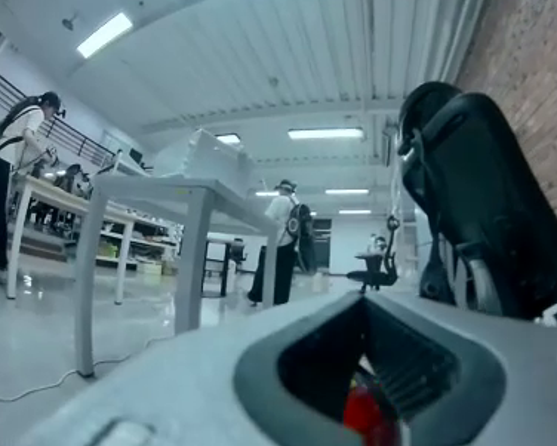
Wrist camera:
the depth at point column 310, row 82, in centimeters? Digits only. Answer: 264.9
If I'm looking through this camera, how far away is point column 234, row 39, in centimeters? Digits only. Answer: 216.4
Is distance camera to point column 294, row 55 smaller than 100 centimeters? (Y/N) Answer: N.
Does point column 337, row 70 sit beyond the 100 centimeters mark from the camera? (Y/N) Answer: Y.
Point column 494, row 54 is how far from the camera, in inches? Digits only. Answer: 31.1
